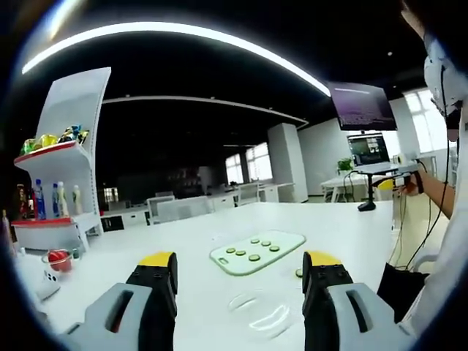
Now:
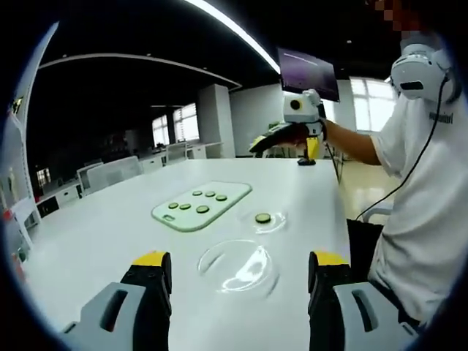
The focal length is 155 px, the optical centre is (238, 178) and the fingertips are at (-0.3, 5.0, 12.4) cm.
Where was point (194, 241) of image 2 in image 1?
[237, 284]
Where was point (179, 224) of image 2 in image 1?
[230, 268]
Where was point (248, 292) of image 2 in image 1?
[262, 332]
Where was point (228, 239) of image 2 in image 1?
[265, 288]
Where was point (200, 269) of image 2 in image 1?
[231, 306]
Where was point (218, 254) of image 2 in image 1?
[251, 298]
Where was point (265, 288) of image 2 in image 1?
[275, 332]
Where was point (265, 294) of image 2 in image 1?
[272, 336]
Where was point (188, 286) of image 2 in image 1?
[217, 317]
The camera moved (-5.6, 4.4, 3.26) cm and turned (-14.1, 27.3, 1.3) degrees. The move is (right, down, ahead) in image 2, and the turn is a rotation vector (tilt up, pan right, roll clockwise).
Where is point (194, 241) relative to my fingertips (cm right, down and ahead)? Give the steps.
Same point in image 1: (237, 284)
Lens distortion: too large to triangulate
Estimated depth ≈ 25.8 cm
Right of the camera ≈ -8.0 cm
Down from the camera ≈ 11.6 cm
From the fingertips = (right, down, depth) - fingertips = (-8.0, 11.6, 25.8) - (-0.3, 5.0, 12.4) = (-7.7, 6.6, 13.4) cm
Between the fingers? no
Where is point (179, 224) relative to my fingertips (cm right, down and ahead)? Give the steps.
Same point in image 1: (230, 268)
Lens distortion: too large to triangulate
Estimated depth ≈ 30.6 cm
Right of the camera ≈ -12.7 cm
Down from the camera ≈ 10.1 cm
From the fingertips = (right, down, depth) - fingertips = (-12.7, 10.1, 30.6) - (-0.3, 5.0, 12.4) = (-12.4, 5.1, 18.2) cm
Between the fingers? no
